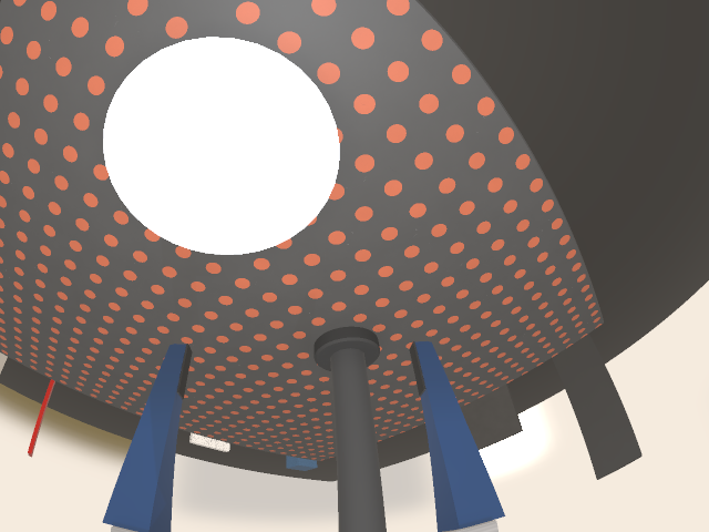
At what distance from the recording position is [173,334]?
0.406 m

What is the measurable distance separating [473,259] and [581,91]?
1313mm

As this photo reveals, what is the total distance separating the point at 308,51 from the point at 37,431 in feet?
9.163

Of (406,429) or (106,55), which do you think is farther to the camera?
(406,429)

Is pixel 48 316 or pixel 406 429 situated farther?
pixel 406 429

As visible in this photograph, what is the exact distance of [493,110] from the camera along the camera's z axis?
0.840ft

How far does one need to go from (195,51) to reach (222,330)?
0.333 m

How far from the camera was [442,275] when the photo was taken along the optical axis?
38.9 centimetres

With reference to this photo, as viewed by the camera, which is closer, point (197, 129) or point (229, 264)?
point (197, 129)

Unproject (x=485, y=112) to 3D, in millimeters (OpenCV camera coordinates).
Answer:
(115, -128, 257)

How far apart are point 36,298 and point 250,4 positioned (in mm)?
464

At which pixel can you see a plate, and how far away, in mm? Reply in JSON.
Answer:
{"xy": [221, 146], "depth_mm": 244}

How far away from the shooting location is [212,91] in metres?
0.212

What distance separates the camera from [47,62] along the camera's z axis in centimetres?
15.6

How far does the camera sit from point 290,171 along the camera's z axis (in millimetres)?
267

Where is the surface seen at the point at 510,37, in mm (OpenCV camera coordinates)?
(582, -798, 943)

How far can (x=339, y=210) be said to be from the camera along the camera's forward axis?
12.14 inches

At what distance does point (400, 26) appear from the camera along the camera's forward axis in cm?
20.2
